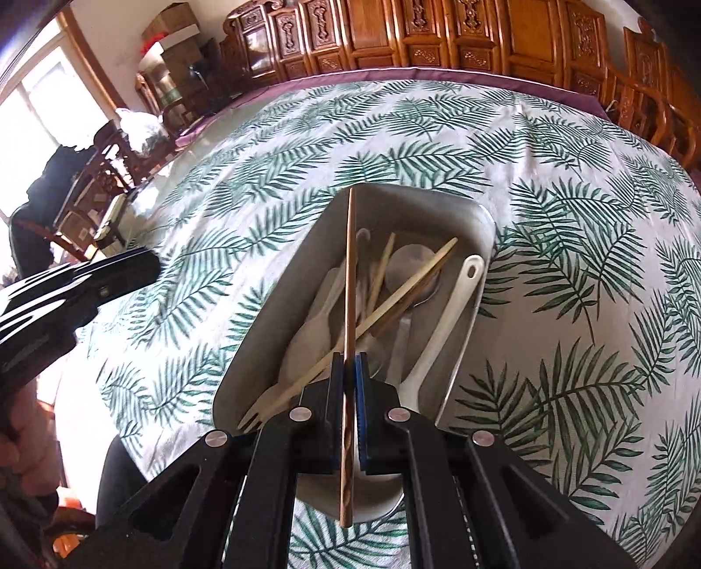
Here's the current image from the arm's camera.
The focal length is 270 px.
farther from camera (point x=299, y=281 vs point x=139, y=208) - point x=139, y=208
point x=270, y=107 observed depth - 54.7 centimeters
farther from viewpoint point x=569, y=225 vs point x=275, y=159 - point x=275, y=159
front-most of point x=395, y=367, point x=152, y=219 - point x=395, y=367
